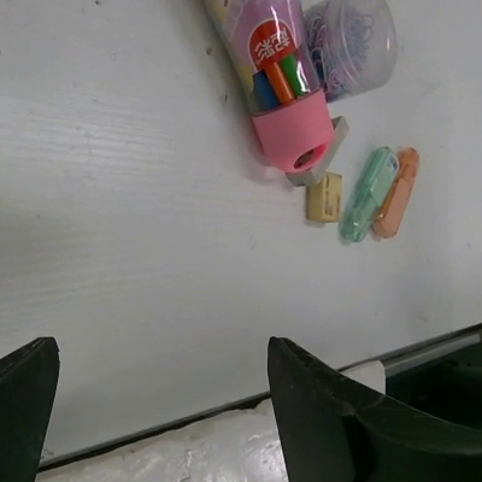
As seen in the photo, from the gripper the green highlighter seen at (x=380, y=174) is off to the right.
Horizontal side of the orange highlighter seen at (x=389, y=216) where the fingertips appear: left
